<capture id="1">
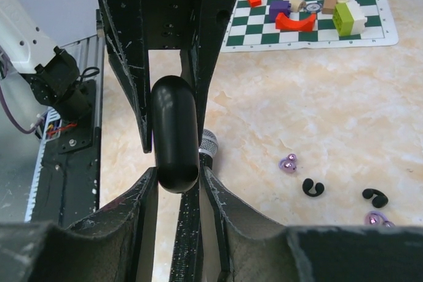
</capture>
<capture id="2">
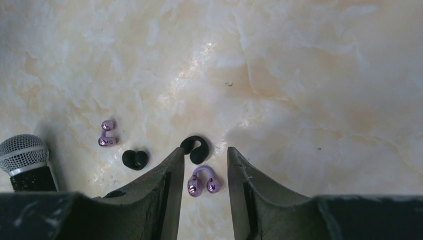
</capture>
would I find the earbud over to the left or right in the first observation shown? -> right
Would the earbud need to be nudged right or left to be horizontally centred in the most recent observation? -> right
